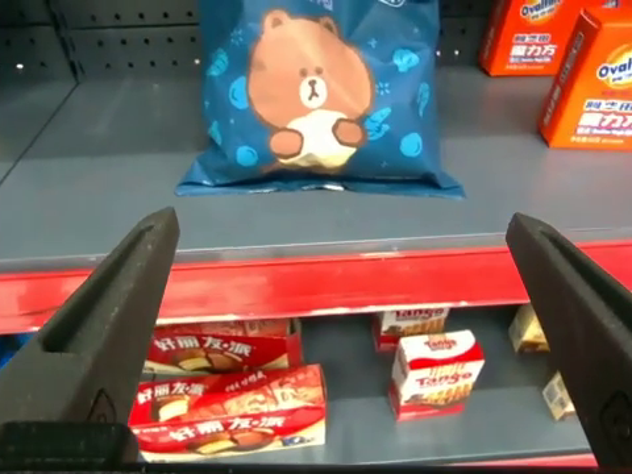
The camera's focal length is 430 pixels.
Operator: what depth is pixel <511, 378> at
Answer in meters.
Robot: Estimated at 0.627 m.
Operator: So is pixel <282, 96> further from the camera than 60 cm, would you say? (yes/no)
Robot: no
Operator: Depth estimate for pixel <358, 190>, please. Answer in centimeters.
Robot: About 31.1 cm.
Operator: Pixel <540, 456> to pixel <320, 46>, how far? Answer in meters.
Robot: Approximately 0.573 m.
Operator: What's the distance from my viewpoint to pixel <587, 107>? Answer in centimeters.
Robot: Estimated at 32.8 cm.
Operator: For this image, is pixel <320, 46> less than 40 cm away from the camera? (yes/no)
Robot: yes
